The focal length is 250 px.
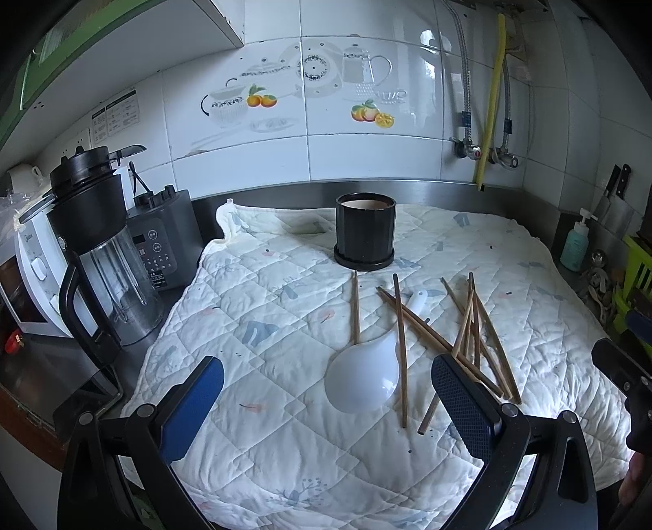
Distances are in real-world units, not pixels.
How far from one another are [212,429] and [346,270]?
31.5 centimetres

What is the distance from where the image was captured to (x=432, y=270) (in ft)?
1.360

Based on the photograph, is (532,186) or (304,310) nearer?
(304,310)

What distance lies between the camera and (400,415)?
21.1 centimetres

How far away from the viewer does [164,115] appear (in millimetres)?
386

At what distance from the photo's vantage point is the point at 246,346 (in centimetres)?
29.2

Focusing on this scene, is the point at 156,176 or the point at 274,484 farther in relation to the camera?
the point at 156,176

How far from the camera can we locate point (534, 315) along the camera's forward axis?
0.292m

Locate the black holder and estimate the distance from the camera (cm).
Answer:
(366,230), 38.7 cm

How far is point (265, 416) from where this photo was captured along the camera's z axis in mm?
217

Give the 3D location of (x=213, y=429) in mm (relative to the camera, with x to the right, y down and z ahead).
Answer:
(-112, 145, 200)

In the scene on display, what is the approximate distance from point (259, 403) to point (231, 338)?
104mm

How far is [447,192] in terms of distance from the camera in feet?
1.780

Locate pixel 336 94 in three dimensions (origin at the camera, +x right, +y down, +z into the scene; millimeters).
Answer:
(22, -401, 423)

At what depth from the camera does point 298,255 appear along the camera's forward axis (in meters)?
0.472

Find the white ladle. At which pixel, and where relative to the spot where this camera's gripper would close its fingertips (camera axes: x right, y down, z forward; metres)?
(363, 377), offset (0.039, 0.064, 0.117)

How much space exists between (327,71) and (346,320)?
49.9cm

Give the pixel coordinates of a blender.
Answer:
(96, 253)

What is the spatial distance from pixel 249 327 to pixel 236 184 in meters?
0.362

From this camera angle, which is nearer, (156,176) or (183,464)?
(183,464)

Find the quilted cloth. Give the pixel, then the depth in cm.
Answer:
[261,310], 34.6 cm
